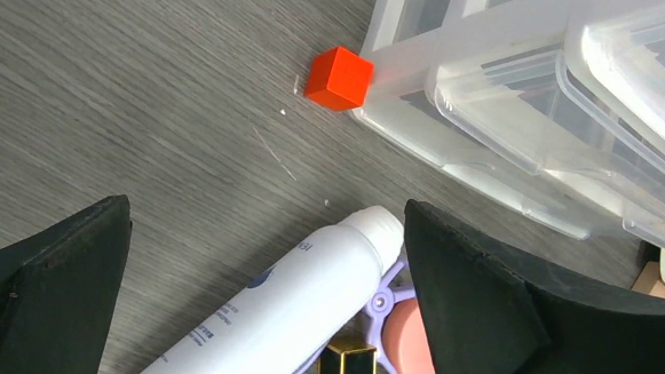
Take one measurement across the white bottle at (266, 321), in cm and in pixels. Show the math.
True span ≈ 4.1 cm
Edges: (241, 290), (301, 364)
Span in pixels = sqrt((301 - 241)^2 + (364 - 290)^2) = 95 px
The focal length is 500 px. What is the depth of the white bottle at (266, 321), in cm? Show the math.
Distance = focal length * true span / span in pixels = 500 * 4.1 / 95 = 21.6 cm
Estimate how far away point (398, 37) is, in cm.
27.5
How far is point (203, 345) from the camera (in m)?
0.207
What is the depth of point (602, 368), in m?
0.060
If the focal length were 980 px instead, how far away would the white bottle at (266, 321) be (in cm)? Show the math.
Distance = focal length * true span / span in pixels = 980 * 4.1 / 95 = 42.3 cm
